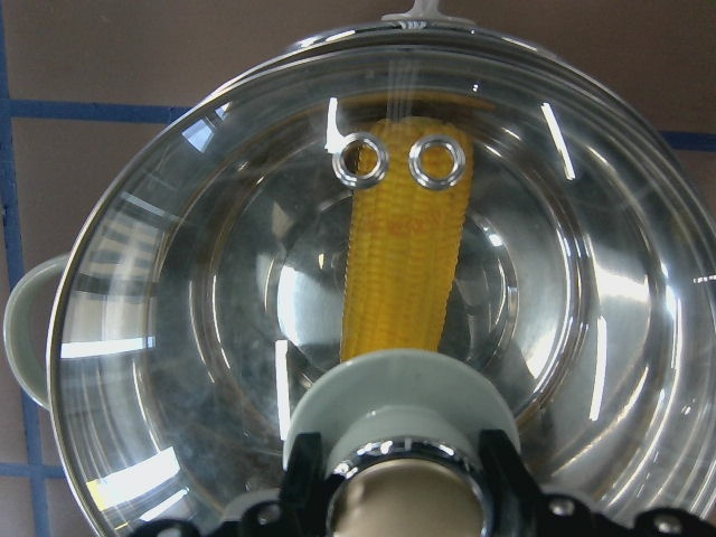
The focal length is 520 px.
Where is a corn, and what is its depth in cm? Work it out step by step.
Pixel: (402, 269)
Opposite edges: (351, 234), (459, 249)
Size in the image = √((459 − 351)² + (249 − 234)²) = 109 px
Real size ≈ 4.9 cm
Depth = focal length × real size / size in the image = 520 × 4.9 / 109 = 23.4 cm
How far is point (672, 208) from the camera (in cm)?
17.7
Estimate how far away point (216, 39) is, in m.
0.288
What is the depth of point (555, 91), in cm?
16.8
